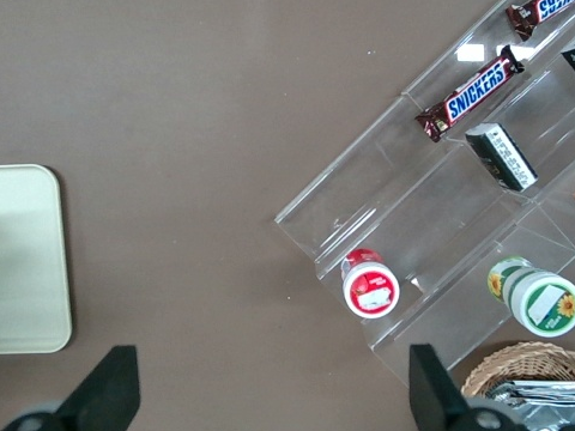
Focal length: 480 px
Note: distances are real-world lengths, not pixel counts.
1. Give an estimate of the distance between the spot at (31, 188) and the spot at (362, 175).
42.4 cm
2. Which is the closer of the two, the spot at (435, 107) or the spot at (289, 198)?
the spot at (435, 107)
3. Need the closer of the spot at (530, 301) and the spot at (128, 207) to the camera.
the spot at (530, 301)
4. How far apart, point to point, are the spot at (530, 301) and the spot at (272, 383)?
38.4 cm
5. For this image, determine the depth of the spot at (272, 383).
65.5 cm
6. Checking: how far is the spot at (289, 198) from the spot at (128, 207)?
20.9 cm
